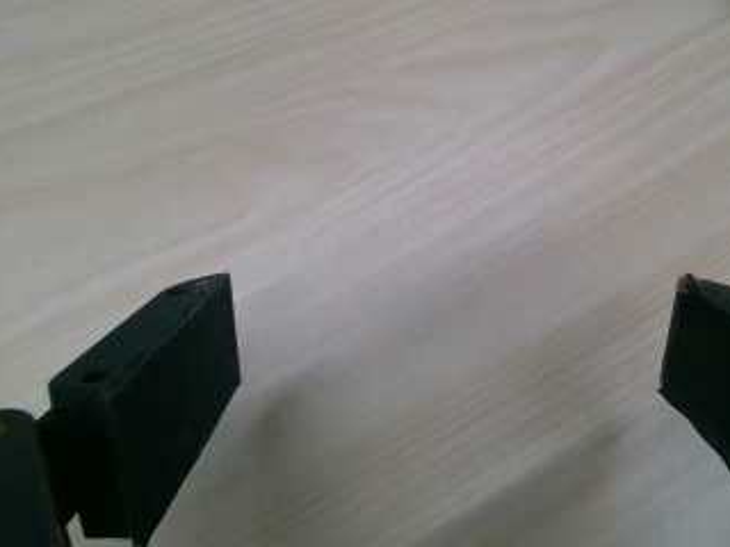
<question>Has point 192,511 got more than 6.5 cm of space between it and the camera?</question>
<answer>yes</answer>
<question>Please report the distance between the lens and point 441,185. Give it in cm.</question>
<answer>The depth is 13.6 cm.</answer>
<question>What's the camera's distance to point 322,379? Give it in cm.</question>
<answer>Its depth is about 11.5 cm.</answer>
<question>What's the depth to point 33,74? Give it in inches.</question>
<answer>Its depth is about 6.5 in.</answer>
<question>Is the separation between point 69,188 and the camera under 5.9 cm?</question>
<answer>no</answer>
